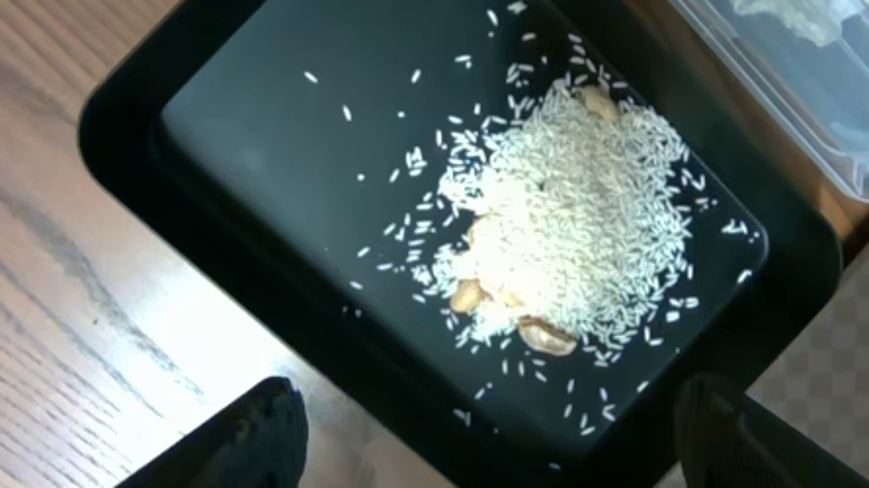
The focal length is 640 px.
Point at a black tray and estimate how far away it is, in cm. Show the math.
Location: (221, 145)
Endpoints: (306, 357), (635, 21)
Size in pixels = √((635 − 306)² + (357 − 21)²) = 470 px
Actual size ≈ 20.2 cm
Distance from the camera = focal length × actual size / size in pixels = 640 × 20.2 / 470 = 27.5 cm
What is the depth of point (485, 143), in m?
0.284
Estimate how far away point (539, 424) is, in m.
0.303
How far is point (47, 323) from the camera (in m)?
0.272
